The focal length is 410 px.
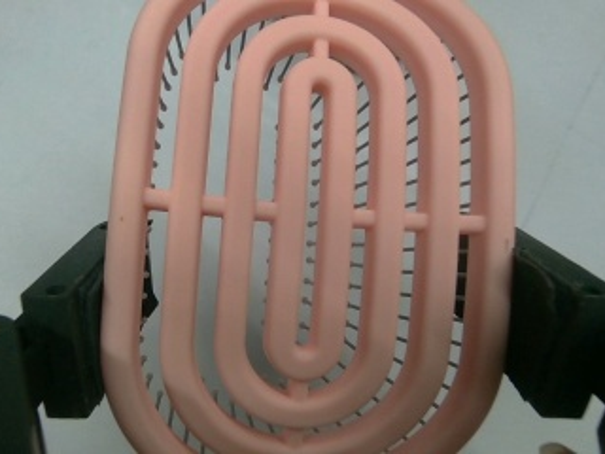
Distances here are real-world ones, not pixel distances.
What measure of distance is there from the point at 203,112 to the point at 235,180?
0.045ft

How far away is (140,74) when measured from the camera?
7.0cm

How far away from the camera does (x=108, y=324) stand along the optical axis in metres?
0.07

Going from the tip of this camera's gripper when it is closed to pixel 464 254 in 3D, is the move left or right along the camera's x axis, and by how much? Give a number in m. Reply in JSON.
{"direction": "right", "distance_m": 0.031}

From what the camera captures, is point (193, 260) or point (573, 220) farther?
point (573, 220)

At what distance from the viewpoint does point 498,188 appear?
7.6 centimetres

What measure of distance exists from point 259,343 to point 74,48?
172 mm

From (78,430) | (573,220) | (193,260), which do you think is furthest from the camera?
(573,220)

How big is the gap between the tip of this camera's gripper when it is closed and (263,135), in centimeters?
9.5

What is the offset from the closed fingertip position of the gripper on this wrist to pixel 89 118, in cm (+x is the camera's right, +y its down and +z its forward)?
(-9.6, -5.8, 6.7)

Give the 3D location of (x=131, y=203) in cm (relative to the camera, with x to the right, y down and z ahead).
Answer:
(-2.8, -0.4, 6.6)

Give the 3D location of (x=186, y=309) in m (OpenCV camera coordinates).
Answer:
(-0.019, 0.013, 0.066)

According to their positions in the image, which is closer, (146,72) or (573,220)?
(146,72)

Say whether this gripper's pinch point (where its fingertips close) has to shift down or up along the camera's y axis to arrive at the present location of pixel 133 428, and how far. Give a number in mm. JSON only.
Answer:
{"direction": "down", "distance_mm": 26}

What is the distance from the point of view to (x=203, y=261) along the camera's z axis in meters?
0.16

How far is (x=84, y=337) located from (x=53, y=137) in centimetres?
14.3

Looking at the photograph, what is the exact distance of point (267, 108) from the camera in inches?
7.79

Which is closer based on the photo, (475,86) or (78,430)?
(475,86)

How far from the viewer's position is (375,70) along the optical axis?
79mm

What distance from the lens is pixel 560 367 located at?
0.222ft

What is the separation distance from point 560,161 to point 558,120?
29mm

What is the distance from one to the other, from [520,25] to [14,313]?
1.014 ft

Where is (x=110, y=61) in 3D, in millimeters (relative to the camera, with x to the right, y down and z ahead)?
(-96, -83, 196)

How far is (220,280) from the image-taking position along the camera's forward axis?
0.225 ft

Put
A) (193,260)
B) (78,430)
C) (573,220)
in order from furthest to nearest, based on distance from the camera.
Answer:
(573,220) > (78,430) > (193,260)

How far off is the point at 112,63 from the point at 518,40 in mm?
233

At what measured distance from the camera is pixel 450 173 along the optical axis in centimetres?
7.4
